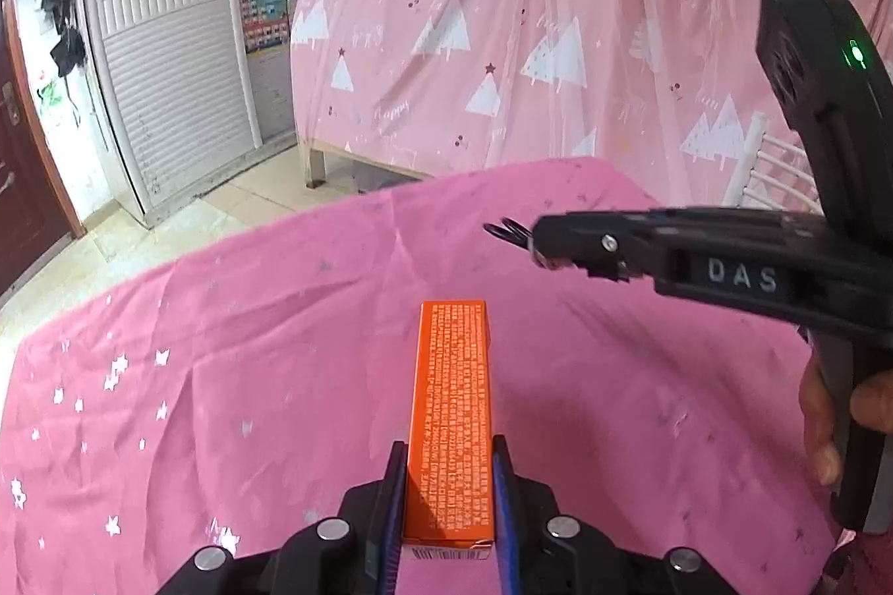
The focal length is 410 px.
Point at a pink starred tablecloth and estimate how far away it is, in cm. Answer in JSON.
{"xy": [215, 366], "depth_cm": 19.2}
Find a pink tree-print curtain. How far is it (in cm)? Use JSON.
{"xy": [511, 36], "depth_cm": 91.1}
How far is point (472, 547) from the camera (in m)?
0.093
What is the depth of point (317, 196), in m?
1.687
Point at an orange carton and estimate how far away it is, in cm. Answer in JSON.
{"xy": [453, 412], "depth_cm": 11.8}
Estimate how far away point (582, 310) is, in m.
0.228
